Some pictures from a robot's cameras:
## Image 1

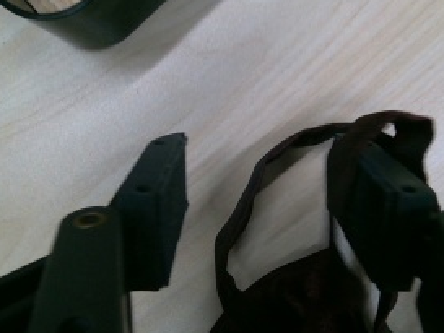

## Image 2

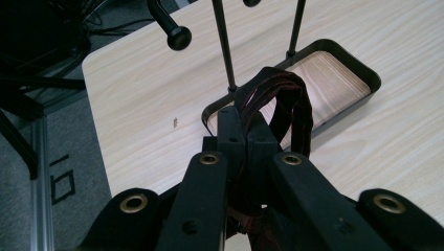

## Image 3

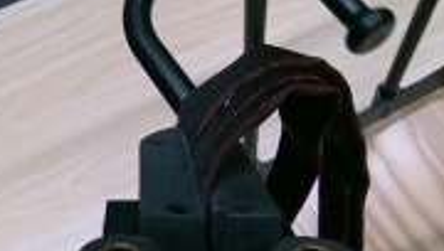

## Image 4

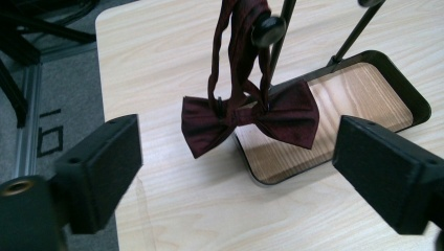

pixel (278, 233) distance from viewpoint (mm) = 225
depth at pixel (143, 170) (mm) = 258
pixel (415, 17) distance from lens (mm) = 315
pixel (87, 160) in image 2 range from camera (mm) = 1031
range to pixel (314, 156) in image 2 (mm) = 262
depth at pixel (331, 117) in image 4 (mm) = 257
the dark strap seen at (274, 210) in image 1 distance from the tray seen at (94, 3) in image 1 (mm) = 82
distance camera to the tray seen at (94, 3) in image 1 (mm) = 94
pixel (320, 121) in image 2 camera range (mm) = 268
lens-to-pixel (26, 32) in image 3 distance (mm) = 404
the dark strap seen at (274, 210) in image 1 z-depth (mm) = 120
